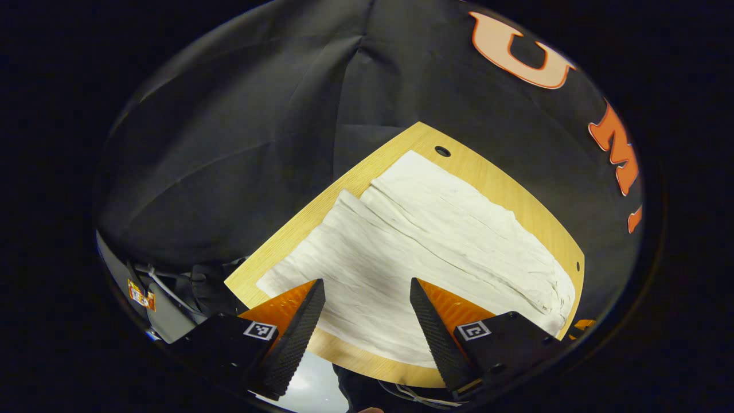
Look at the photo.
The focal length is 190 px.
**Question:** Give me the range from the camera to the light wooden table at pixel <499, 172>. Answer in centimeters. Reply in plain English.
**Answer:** 51 cm.

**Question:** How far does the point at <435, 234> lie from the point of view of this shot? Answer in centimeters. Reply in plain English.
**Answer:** Its depth is about 31 cm.

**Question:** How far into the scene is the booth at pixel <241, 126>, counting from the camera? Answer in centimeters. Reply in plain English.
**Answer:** About 35 cm.

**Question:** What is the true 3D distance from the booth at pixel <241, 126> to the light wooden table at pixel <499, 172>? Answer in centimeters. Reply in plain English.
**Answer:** Estimated: 82 cm.

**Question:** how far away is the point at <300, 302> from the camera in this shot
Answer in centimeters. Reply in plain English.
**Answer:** I'd estimate 11 cm.

